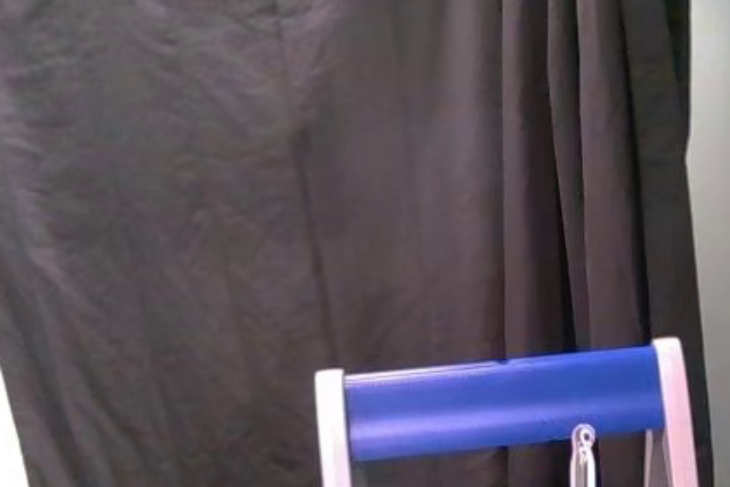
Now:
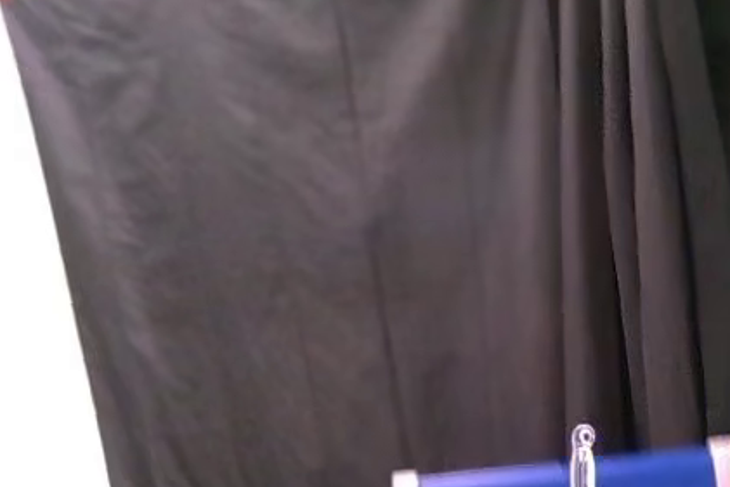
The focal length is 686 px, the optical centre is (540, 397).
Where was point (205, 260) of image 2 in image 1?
[113, 170]
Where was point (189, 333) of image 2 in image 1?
[99, 251]
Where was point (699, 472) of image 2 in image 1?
[643, 370]
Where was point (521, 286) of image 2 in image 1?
[459, 203]
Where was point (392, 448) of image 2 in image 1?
hidden
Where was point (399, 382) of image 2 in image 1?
[331, 305]
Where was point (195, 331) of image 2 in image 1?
[105, 249]
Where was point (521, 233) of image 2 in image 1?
[459, 145]
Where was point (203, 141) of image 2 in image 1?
[105, 33]
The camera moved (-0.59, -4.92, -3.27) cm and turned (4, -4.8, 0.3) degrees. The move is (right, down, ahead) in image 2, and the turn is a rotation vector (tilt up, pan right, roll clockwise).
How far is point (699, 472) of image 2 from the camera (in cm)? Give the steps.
Same point in image 1: (643, 370)
Lens distortion: small
Corrected for the turn = (643, 370) rotated by (-4, 4.8, -0.3) degrees = (703, 417)
Disparity in y = 417 − 472 = -55 px
Pixels from centre = 417 − 397 = 20 px
Depth = (focal length × move down − pixels from centre × move ahead) / disparity = (686 × (-4.92) − 20 × (-3.27)) / (-55) = (-3375.12 − (-65.4)) / (-55) = -3309.72 / (-55) = 60.2 cm
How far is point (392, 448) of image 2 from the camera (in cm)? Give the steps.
Same point in image 1: hidden, so can't triangulate
Depth ≈ 131.0 cm
